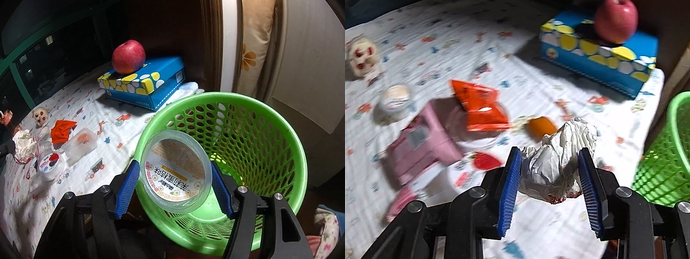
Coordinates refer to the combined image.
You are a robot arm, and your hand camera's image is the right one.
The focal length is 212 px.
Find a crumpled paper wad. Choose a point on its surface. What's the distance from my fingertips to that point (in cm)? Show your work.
Where the fingertips would meet: pixel (547, 155), depth: about 13.1 cm
Crumpled paper wad: pixel (561, 155), depth: about 12.0 cm
Ahead = object depth - fingertip depth = 12.0 - 13.1 = -1.1 cm
Right of the fingertips: about 0.8 cm
Down from the fingertips: about -0.3 cm
Total distance = sqrt(ahead^2 + right^2 + down^2) = sqrt((-1.1)^2 + 0.8^2 + (-0.3)^2) = 1.4 cm
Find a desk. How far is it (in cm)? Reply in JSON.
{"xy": [446, 59], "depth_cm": 40.9}
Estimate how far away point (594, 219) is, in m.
0.073
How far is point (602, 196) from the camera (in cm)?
7.6
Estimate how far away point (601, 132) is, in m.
0.329
